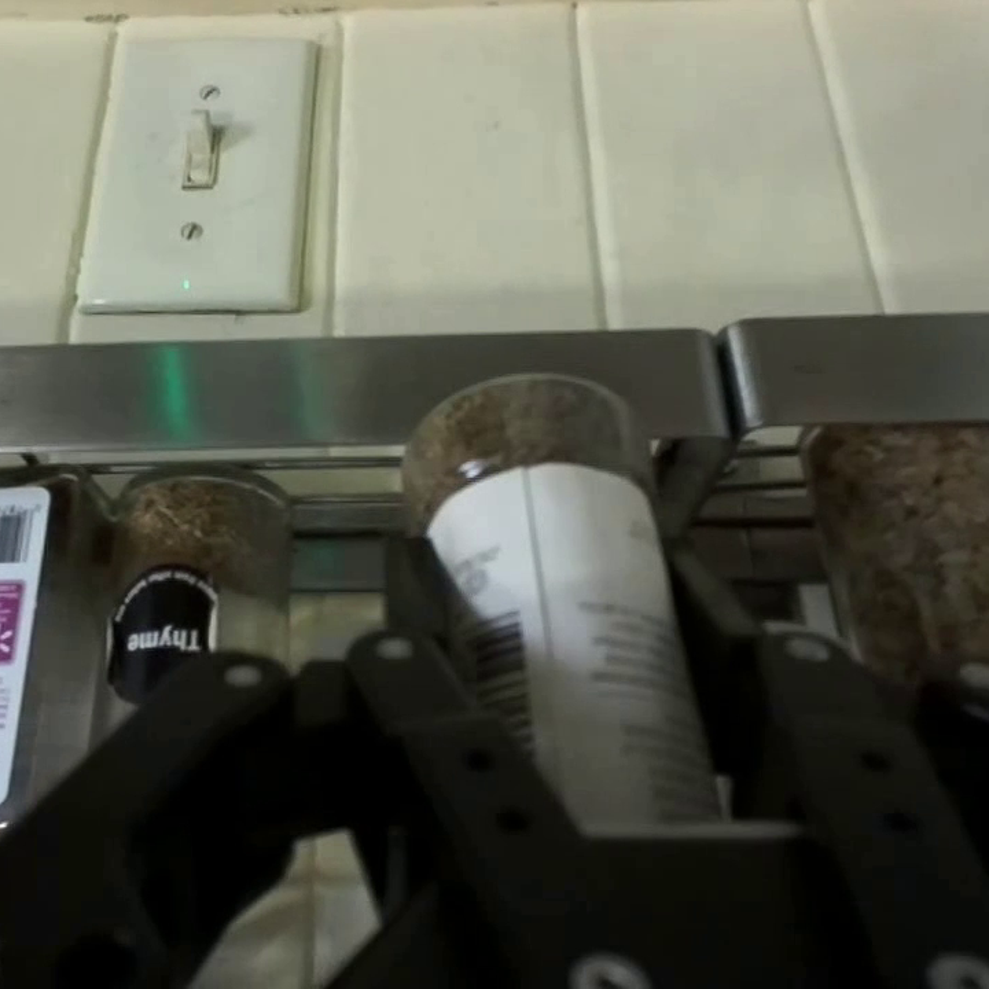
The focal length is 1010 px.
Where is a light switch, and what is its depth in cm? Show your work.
Pixel: (201, 166)
Edge pixels: (96, 170), (306, 183)
Apparent span = √((306 − 96)² + (183 − 170)²) = 210 px
Real span ≈ 7.1 cm
Depth = focal length × real span / apparent span = 1010 × 7.1 / 210 = 34.1 cm
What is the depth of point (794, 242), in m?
0.312
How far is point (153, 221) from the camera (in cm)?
32.5
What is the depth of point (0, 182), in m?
0.340
